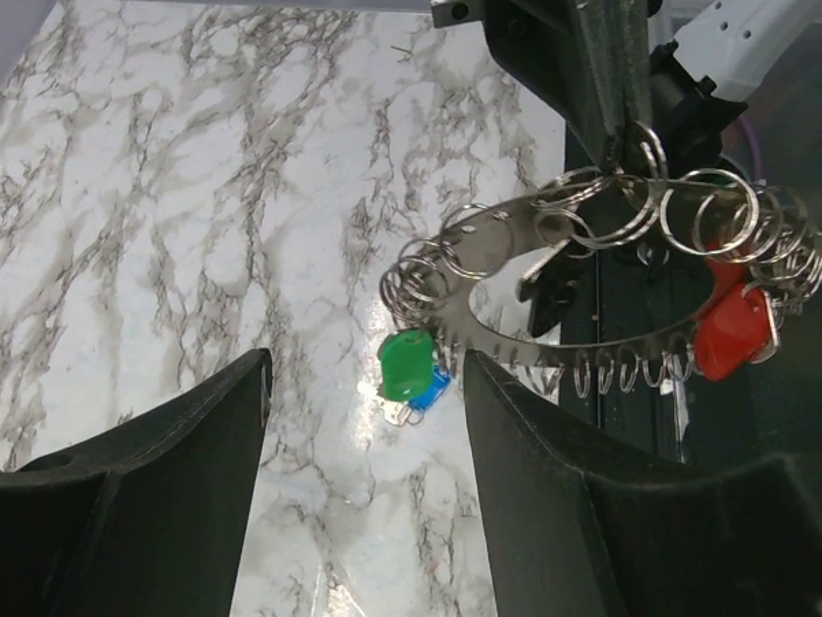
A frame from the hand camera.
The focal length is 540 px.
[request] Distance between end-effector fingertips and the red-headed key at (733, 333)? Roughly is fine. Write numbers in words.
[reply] Thirteen centimetres
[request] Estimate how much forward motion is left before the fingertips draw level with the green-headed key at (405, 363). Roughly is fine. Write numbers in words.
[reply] Three centimetres
